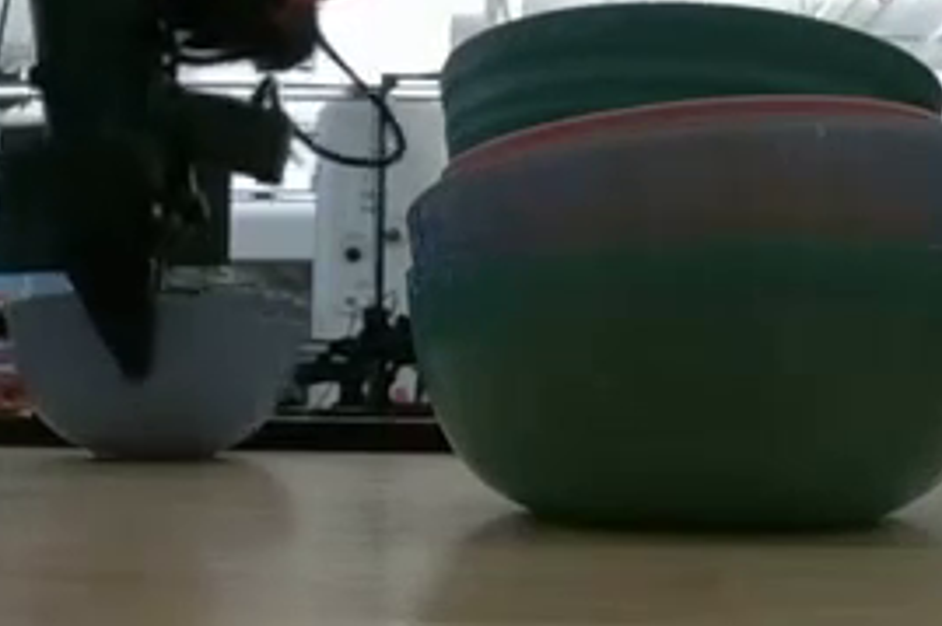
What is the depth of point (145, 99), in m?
0.524
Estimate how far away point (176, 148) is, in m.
0.527
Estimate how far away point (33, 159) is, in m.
0.444
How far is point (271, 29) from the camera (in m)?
0.571
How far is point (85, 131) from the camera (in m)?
0.450
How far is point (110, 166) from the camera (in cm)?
44.8
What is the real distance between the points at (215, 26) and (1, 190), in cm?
15.2
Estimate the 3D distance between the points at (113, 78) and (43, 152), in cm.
8.2
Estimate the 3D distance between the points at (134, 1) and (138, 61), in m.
0.030
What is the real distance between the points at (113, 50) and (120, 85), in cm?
1.6
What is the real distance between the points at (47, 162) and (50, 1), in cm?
11.1
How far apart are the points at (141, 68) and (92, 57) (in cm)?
2.1
